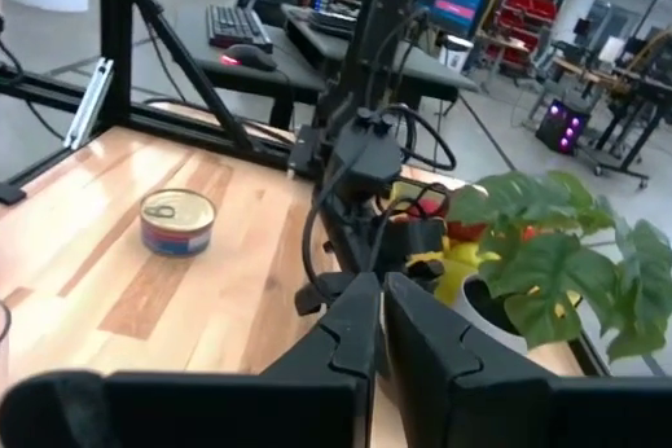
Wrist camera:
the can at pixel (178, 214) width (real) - 8 centimeters
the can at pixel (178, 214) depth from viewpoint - 49 centimeters
